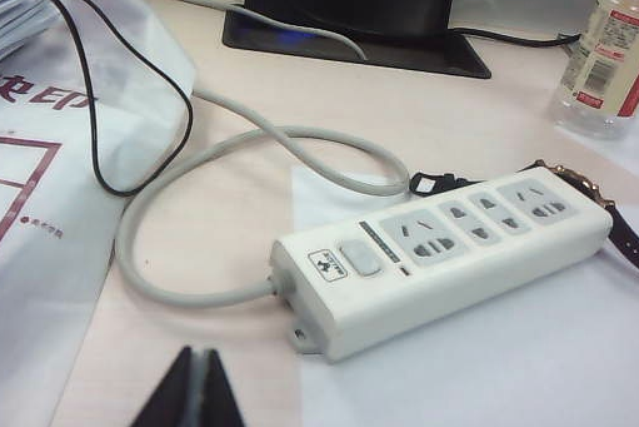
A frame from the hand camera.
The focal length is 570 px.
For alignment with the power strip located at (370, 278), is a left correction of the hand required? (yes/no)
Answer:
no
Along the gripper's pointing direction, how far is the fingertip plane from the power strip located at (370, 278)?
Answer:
about 132 millimeters
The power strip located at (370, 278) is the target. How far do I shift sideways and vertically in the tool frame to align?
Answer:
right 62 millimeters; down 107 millimeters
